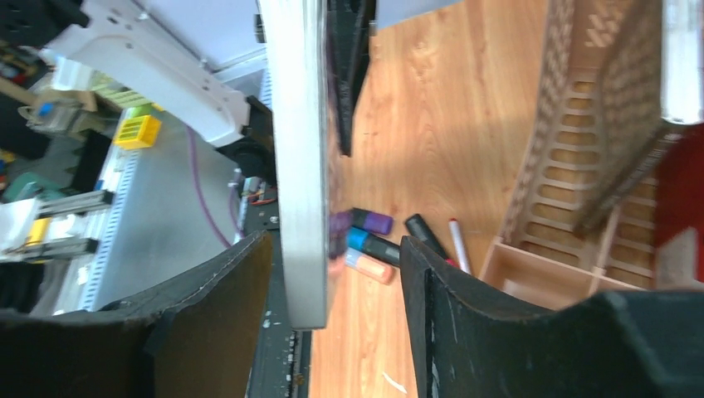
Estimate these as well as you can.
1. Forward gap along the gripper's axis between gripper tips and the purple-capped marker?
approximately 19.7 cm
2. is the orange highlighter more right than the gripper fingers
yes
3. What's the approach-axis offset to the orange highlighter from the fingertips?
approximately 13.2 cm
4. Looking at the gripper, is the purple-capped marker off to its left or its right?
right
